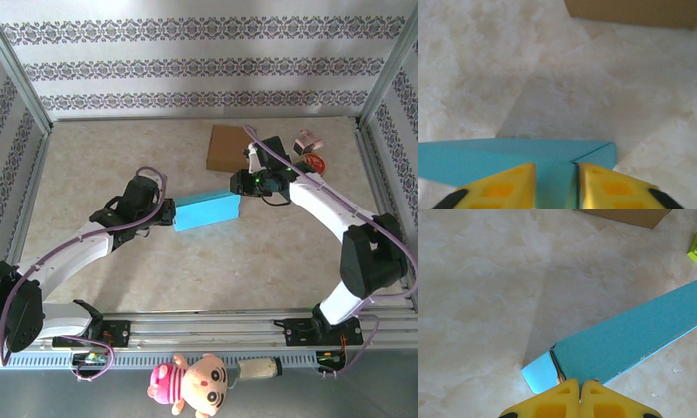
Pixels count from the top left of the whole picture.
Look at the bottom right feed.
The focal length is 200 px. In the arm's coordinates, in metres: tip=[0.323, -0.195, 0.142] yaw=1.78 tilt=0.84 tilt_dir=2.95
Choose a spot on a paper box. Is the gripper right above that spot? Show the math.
Paper box: pixel (643, 332)
Spot straight below the gripper: (532, 386)
Gap right in the image ≈ 0.042 m
Gap up in the image ≈ 0.033 m
Image right, in the arm's axes = (cos(yaw), sin(yaw)) = (cos(1.78), sin(1.78)) = (-0.208, 0.978)
Image up, in the arm's axes = (-sin(yaw), cos(yaw)) = (-0.978, -0.208)
Move = gap right × image right + gap up × image up = 0.042 × (-0.208, 0.978) + 0.033 × (-0.978, -0.208) = (-0.041, 0.034) m
Target = tip + move = (0.323, -0.195) + (-0.041, 0.034) = (0.282, -0.161) m
Length of the move = √((-0.041)² + 0.034²) = 0.053 m
Lined up (within 0.02 m)? 0.053 ≥ 0.02, so no
